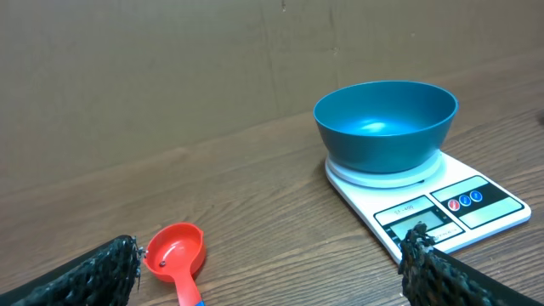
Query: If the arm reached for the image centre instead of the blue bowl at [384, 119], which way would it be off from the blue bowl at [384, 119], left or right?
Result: left
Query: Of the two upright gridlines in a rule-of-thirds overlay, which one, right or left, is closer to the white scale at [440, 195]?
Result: right
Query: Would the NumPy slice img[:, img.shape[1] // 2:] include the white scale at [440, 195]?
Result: yes
